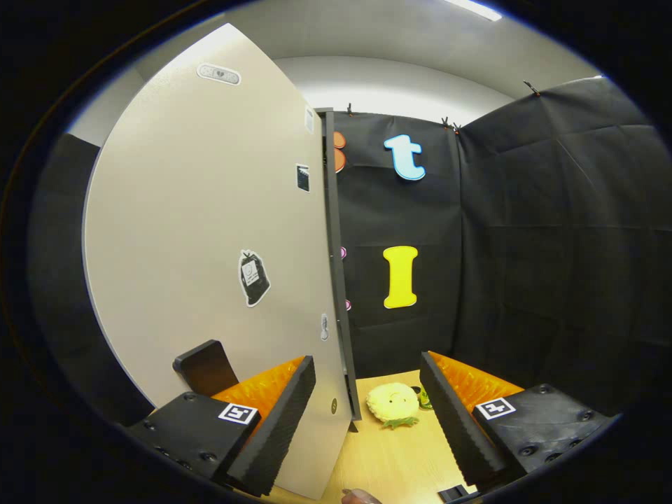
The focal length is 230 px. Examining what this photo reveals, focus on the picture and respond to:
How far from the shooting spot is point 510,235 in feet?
2.381

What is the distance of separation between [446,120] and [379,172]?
603 mm

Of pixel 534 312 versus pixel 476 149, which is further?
pixel 476 149

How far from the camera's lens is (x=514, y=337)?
0.672m

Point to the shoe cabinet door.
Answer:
(206, 231)

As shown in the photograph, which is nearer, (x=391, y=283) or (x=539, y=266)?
(x=539, y=266)

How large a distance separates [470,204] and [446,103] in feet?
2.538

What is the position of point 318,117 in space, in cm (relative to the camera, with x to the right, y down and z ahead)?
(-4.6, -31.8, 39.9)

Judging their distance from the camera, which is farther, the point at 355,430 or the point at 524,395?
the point at 355,430

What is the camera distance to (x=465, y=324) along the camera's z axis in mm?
982

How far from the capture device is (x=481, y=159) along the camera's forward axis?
83.5 centimetres

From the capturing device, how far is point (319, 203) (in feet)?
1.312

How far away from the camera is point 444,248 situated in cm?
100.6

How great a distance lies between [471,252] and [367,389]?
0.840 meters

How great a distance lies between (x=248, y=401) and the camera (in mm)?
84

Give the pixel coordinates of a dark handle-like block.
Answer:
[206,365]

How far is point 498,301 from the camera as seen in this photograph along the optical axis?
2.579 ft

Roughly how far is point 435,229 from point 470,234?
0.597 ft

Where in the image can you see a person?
(360, 495)

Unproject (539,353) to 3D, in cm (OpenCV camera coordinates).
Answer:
(75.7, 44.1, 52.3)
